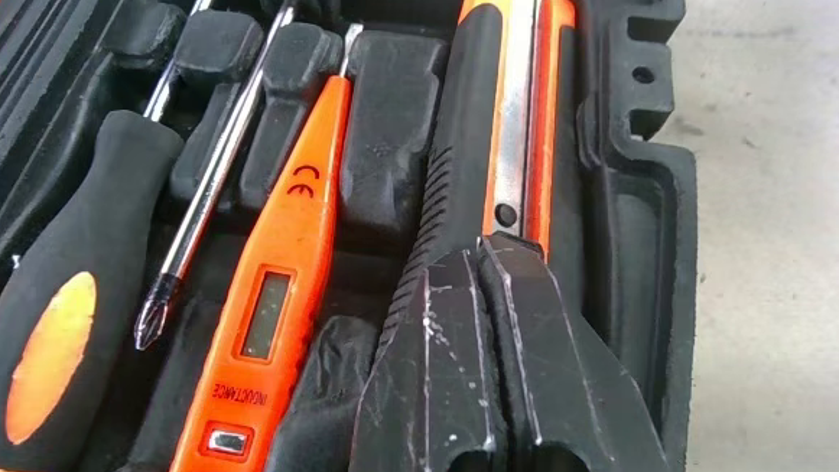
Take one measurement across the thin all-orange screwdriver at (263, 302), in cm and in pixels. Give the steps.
Actual span ≈ 1.7 cm
Edge pixels: (229, 292), (314, 317)
Span in pixels = sqrt((314 - 229)^2 + (317 - 292)^2) = 89 px
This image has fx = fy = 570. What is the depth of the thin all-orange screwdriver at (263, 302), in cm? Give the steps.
Depth = focal length * actual span / span in pixels = 570 * 1.7 / 89 = 10.9 cm
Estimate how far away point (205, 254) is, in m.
0.124
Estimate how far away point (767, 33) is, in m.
0.161
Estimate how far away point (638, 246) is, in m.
0.112
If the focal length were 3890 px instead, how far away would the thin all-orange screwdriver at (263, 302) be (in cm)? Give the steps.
Depth = focal length * actual span / span in pixels = 3890 * 1.7 / 89 = 74.3 cm
